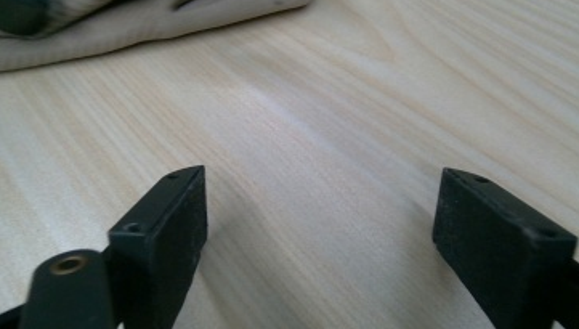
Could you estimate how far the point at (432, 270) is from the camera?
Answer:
~10.5 centimeters
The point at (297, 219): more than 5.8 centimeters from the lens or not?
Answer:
yes
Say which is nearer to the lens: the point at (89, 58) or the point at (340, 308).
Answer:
the point at (340, 308)
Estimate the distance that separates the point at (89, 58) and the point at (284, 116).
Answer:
~8.7 centimeters
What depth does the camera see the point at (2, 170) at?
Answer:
~12.1 centimeters
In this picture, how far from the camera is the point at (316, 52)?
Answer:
~14.2 centimeters
